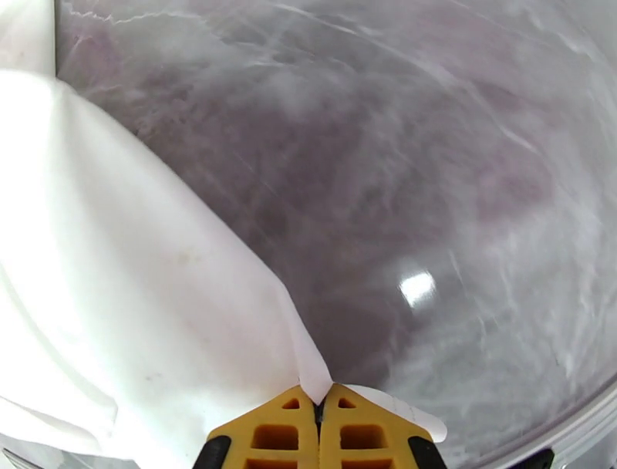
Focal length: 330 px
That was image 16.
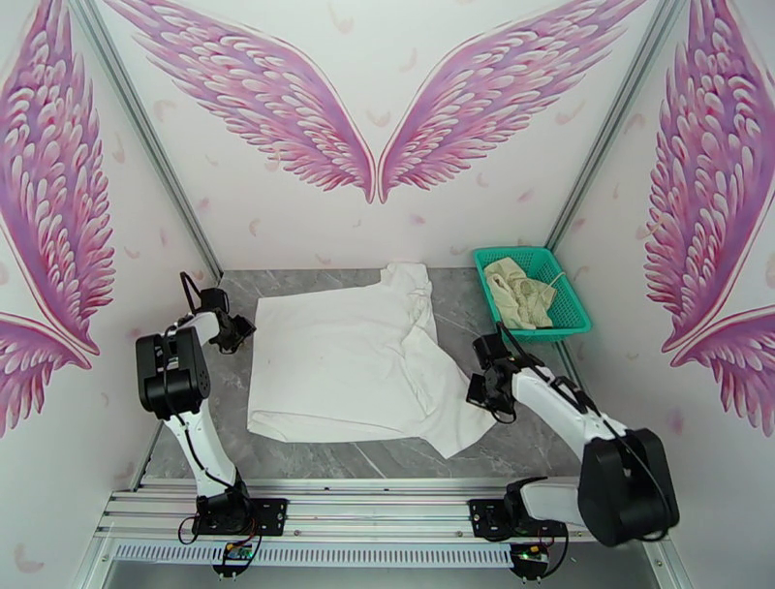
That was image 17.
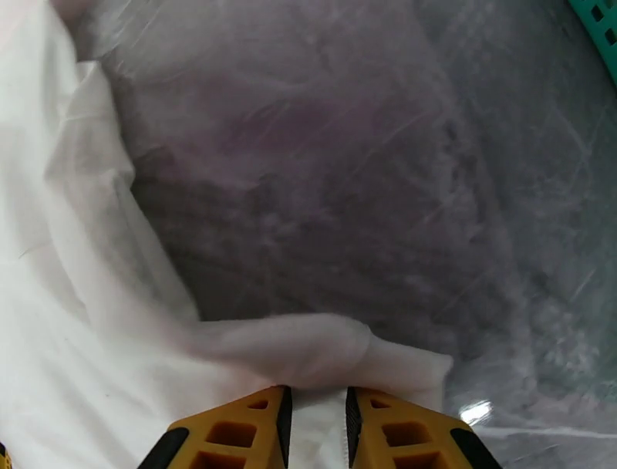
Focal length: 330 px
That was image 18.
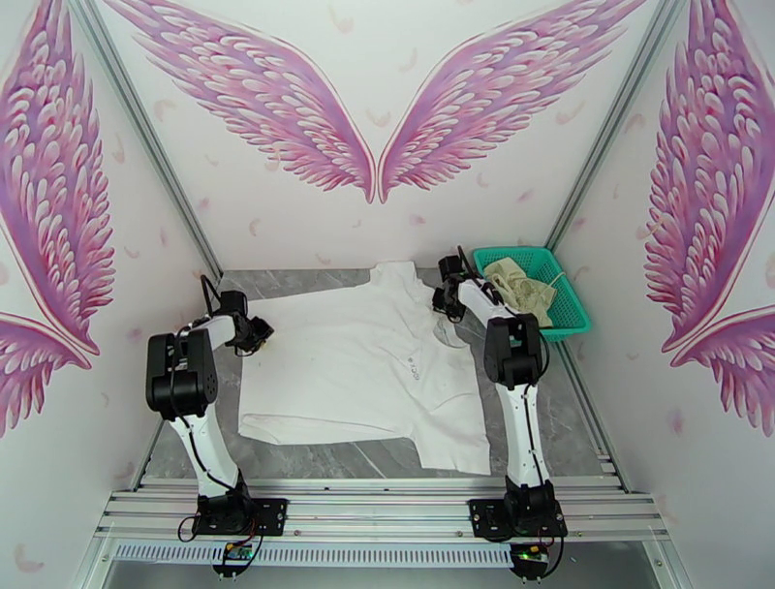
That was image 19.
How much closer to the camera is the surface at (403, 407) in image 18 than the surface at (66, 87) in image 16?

3.4 centimetres.

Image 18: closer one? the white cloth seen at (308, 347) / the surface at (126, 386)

The white cloth seen at (308, 347).

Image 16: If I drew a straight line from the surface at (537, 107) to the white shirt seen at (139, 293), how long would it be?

About 19.6 centimetres.

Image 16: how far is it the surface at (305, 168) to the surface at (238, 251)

About 4.0 centimetres.

